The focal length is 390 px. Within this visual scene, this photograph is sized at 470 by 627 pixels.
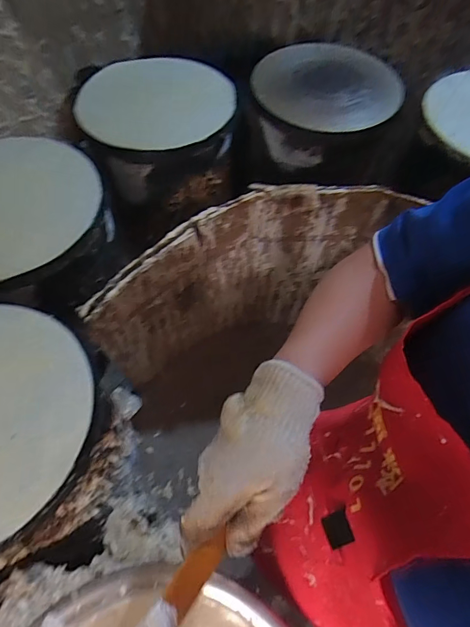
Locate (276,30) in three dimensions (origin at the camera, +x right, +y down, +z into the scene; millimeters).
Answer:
(161, -1110, 1527)

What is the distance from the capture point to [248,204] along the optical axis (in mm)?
948

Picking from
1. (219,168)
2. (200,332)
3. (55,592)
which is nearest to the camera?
(55,592)

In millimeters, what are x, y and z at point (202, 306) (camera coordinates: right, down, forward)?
(-111, -25, 1330)

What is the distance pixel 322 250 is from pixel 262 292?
34.2 centimetres

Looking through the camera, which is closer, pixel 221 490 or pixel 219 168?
pixel 221 490

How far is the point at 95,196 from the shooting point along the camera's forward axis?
83.9cm

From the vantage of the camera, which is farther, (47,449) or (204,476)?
(47,449)

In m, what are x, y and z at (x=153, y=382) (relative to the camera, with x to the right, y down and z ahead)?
(-0.312, 0.263, 1.481)

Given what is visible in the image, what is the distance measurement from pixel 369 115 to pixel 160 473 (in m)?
1.284

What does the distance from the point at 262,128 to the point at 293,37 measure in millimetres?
811

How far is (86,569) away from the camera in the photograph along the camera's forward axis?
72.0 cm

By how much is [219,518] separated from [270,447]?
6.0cm

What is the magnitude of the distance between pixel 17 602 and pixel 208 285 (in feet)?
2.823

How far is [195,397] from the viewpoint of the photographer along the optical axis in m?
1.519

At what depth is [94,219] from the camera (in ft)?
2.643

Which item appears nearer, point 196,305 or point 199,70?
point 199,70

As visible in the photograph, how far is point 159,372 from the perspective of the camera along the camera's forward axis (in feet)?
4.870

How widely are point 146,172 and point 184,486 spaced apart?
1023 mm

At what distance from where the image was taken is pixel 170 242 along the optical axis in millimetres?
878

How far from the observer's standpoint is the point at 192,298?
123.5cm

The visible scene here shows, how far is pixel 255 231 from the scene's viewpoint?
1073 millimetres

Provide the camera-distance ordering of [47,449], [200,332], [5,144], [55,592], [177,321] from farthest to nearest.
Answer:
[200,332] > [177,321] > [5,144] > [55,592] > [47,449]
